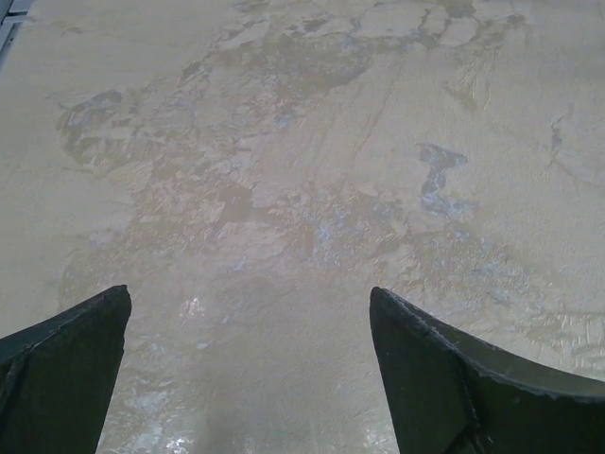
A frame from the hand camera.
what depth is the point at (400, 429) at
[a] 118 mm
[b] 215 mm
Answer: a
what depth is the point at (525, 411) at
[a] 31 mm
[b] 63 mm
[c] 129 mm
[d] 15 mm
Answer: b
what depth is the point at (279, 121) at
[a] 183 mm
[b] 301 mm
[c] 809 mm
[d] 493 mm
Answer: b
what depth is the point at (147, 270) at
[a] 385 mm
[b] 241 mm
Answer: b
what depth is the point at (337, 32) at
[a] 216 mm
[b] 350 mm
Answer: b
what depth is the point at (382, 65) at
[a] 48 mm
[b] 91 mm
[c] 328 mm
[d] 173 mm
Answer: c
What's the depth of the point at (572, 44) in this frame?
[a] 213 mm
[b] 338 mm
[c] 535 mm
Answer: b
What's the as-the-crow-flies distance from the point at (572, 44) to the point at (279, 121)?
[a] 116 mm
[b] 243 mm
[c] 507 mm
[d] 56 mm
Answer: b
